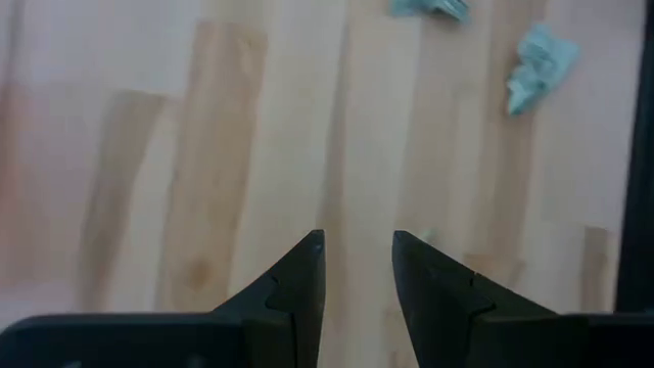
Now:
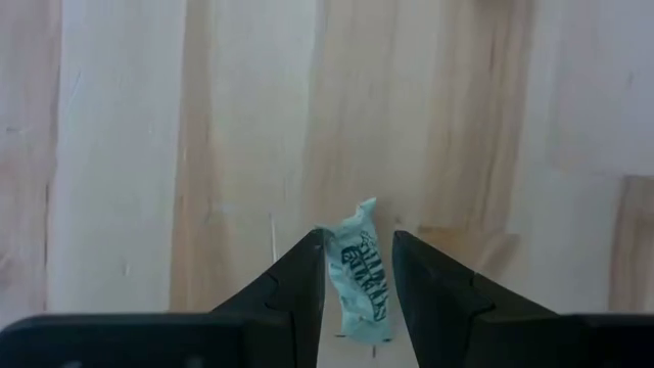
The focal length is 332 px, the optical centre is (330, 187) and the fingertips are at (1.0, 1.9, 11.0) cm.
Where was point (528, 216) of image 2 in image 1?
[531, 250]
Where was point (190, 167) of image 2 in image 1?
[327, 213]
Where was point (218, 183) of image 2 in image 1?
[343, 224]
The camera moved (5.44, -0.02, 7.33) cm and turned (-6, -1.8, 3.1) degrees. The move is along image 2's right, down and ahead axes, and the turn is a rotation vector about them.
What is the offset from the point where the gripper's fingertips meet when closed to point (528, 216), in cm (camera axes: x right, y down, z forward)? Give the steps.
Same point in image 1: (531, 250)
Lens distortion: small, but the point shifts too little to triangulate reliably
Depth ≈ 12.3 cm
Right of the camera = (x − centre x) × depth / focal length = (528 − 330) × 12.3 / 332 = 7.3 cm
Down from the camera = (y − centre y) × depth / focal length = (216 − 187) × 12.3 / 332 = 1.1 cm
From the fingertips = (right, down, depth) − fingertips = (7.3, 1.1, 12.3) − (1.0, 1.9, 11.0) = (6.3, -0.8, 1.3) cm
If I closed now, would that point be between the fingertips? no
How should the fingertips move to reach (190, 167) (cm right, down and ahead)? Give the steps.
Same point in image 1: (327, 213)
Lens distortion: small
Without the rotation = (327, 213) rotated by (6, 1.8, -3.1) degrees = (338, 178)
Disparity in x = 338 − 190 = 148 px
Pixels from centre = 338 − 330 = 8 px
Depth = (focal length × move right − pixels from centre × move ahead) / disparity = (332 × 5.44 − 8 × 7.33) / 148 = (1806.08 − 58.64) / 148 = 1747.44 / 148 = 11.8 cm
Right of the camera = (x − centre x) × depth / focal length = (190 − 330) × 11.8 / 332 = -5.0 cm
Down from the camera = (y − centre y) × depth / focal length = (167 − 187) × 11.8 / 332 = -0.7 cm
From the fingertips = (right, down, depth) − fingertips = (-5.0, -0.7, 11.8) − (1.0, 1.9, 11.0) = (-6.0, -2.6, 0.8) cm
If I closed now, would that point be between the fingertips? no
